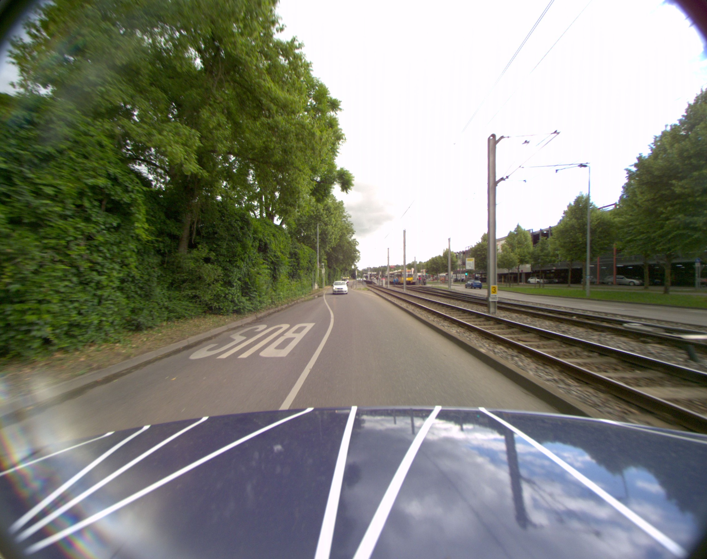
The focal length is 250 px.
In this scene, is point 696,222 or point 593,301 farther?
point 593,301

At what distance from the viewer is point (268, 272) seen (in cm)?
1202

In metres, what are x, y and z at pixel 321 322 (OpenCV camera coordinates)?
(-1.35, 1.62, 9.98)

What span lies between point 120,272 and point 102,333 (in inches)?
90.2

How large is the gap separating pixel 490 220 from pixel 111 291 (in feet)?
40.4

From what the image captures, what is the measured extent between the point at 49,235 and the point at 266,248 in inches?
346

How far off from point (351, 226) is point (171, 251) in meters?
57.7

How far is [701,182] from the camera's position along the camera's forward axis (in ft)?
46.6

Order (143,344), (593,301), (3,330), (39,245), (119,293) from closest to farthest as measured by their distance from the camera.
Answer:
1. (3,330)
2. (39,245)
3. (143,344)
4. (119,293)
5. (593,301)

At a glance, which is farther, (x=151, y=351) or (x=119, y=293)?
(x=119, y=293)

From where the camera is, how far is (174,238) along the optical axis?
27.4 ft

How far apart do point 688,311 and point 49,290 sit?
81.2ft

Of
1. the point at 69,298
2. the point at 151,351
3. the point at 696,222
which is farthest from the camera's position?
the point at 696,222

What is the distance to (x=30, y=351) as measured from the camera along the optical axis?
13.0 ft

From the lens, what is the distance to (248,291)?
10.9 metres

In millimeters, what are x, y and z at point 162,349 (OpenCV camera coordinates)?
(-4543, 1588, 5851)

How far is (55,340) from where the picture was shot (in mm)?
4242

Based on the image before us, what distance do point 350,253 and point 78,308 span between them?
5389cm

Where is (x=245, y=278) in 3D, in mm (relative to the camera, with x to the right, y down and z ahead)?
(-4680, -161, 10657)

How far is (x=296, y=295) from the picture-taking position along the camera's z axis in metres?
19.6

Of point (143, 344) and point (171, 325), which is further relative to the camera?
point (171, 325)

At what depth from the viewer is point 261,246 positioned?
40.4 ft

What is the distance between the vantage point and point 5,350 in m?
3.84
